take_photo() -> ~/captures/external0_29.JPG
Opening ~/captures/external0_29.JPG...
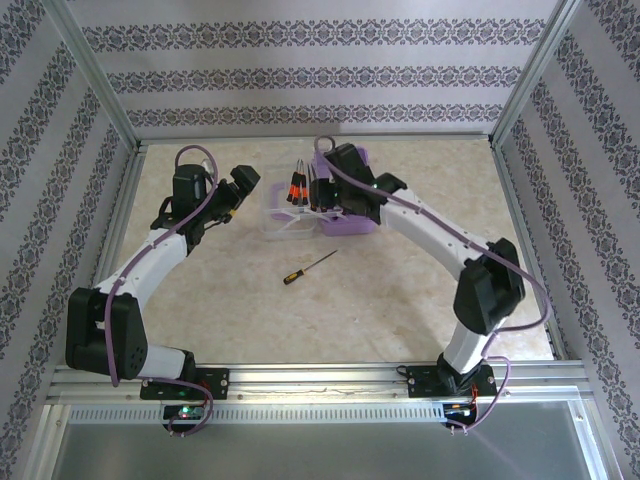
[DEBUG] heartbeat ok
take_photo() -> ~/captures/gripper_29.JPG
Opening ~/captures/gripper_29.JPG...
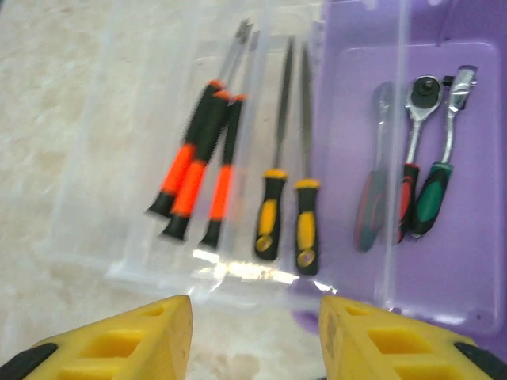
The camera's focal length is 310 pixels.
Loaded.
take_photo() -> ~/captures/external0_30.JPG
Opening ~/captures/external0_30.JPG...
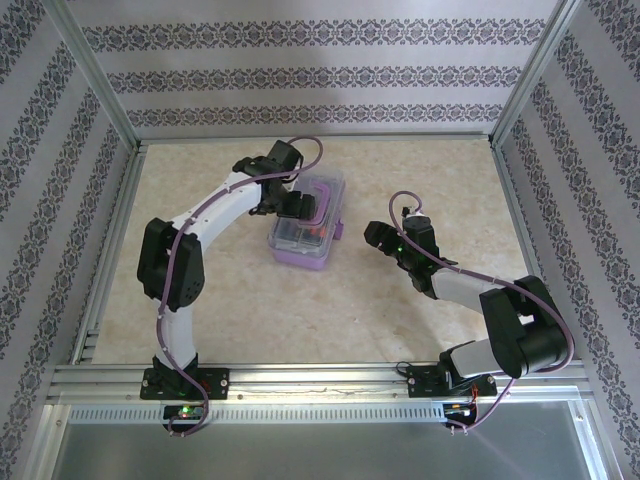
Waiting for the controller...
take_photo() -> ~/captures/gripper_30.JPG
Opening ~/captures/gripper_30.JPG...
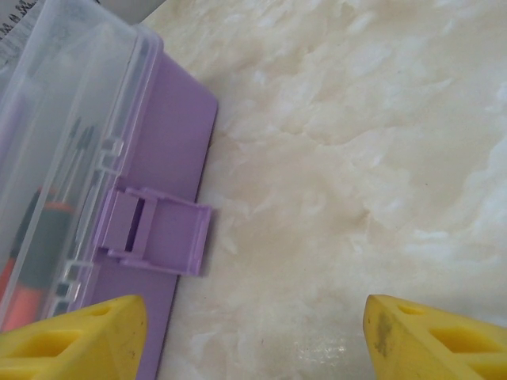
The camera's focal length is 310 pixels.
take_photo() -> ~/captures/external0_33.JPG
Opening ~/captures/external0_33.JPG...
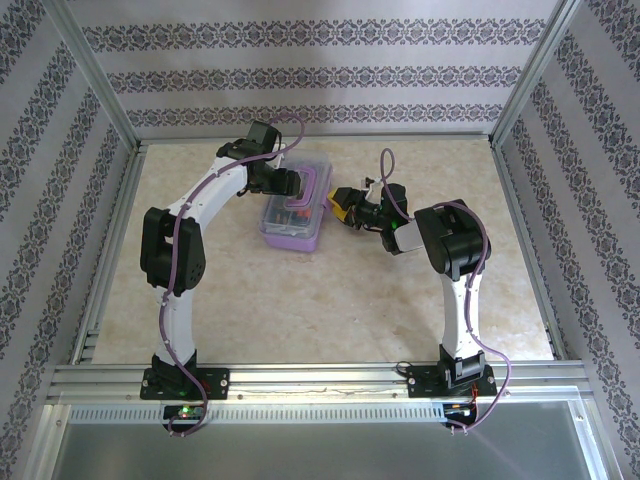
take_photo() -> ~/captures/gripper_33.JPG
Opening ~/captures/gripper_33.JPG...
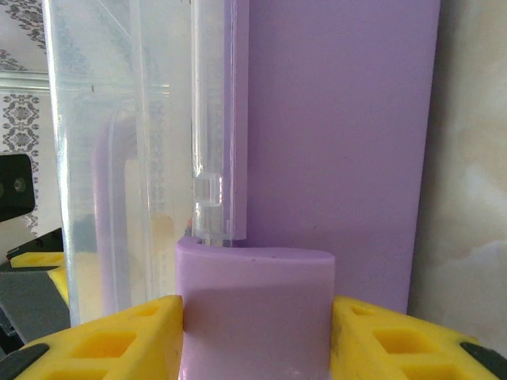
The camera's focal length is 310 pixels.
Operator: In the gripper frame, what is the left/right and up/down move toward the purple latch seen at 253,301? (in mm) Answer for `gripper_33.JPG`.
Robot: Move the gripper 1 mm to the left and 8 mm up.
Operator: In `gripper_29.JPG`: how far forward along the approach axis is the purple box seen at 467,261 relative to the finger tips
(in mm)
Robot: Approx. 122 mm.
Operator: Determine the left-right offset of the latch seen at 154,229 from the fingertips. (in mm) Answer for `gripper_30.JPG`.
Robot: 59 mm to the left, more or less.
